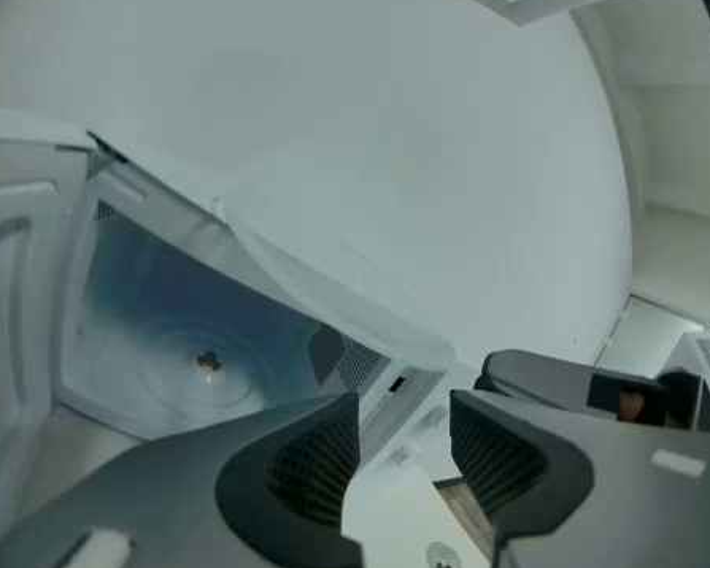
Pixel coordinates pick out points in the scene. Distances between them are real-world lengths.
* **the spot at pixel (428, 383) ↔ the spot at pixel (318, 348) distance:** 20.5 cm
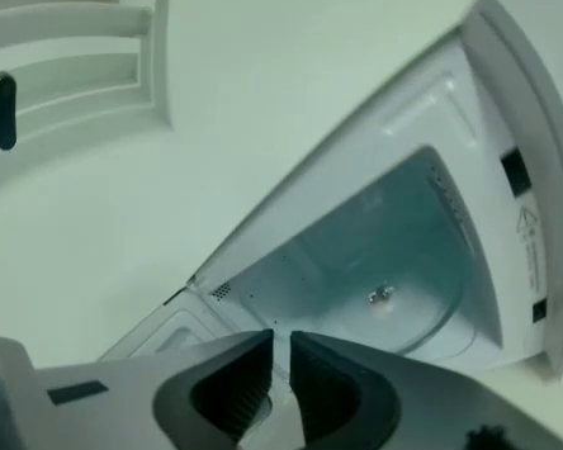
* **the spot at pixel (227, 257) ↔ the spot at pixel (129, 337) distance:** 15.6 cm
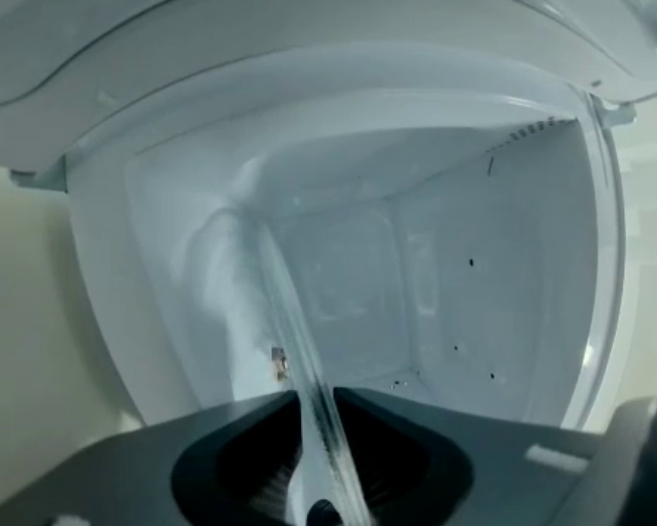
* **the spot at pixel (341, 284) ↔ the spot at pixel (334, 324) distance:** 4.9 cm
